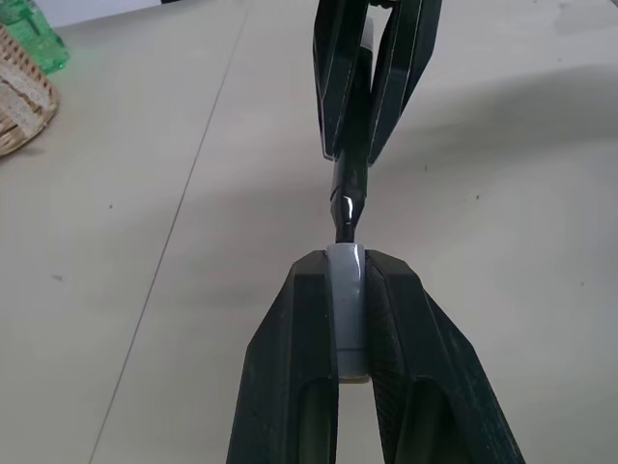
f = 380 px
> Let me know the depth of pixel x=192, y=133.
367 mm
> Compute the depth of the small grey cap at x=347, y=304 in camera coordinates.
84 mm
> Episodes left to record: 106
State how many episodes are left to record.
106 episodes
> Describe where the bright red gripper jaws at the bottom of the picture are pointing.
The jaws at the bottom are black rather than red, and they point up toward the other gripper.
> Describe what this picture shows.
Two dark grippers face each other above a pale surface, holding a slim pen-like object with a grey end piece, with part of a woven basket and a green see-through item at the upper left.
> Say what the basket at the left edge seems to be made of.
It seems to be woven from wicker or a similar natural fibre.
